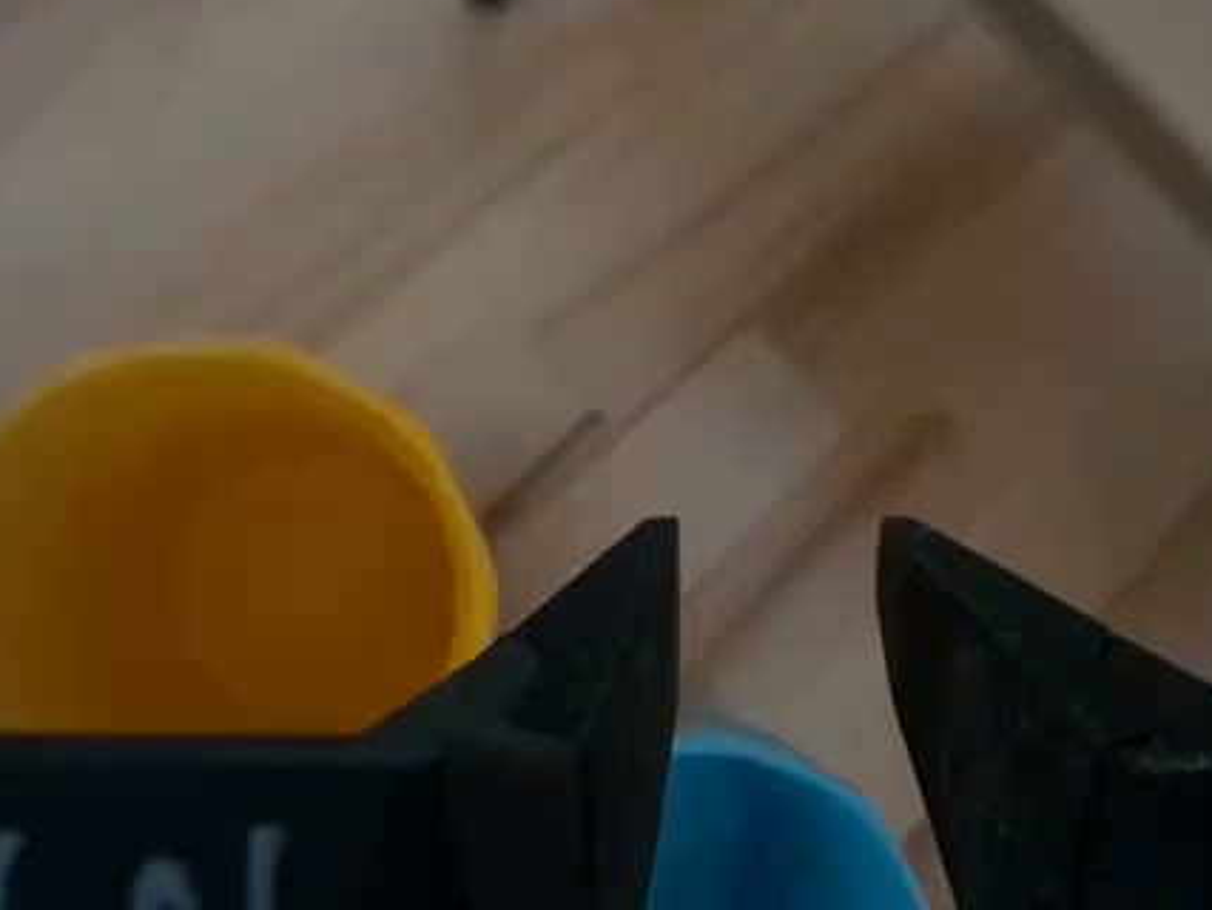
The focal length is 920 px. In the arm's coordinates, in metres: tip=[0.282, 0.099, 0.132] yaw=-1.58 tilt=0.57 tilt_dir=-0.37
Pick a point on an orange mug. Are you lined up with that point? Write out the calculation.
Orange mug: at (177, 547)
Going straight down, the gripper lands at: (634, 572)
Gap right in the picture ≈ -0.108 m
Gap up in the picture ≈ 0.006 m
Picture right, in the arm's axes = (cos(yaw), sin(yaw)) = (cos(-1.58), sin(-1.58)) = (-0.009, -1.000)
Picture up, in the arm's axes = (-sin(yaw), cos(yaw)) = (1.000, -0.009)
Move = gap right × picture right + gap up × picture up = -0.108 × (-0.009, -1.000) + 0.006 × (1.000, -0.009) = (0.007, 0.108) m
Goal = tip + move = (0.282, 0.099) + (0.007, 0.108) = (0.289, 0.207) m
Distance to move = √(0.007² + 0.108²) = 0.108 m
Lined up (within 0.02 m)? 0.108 ≥ 0.02, so no
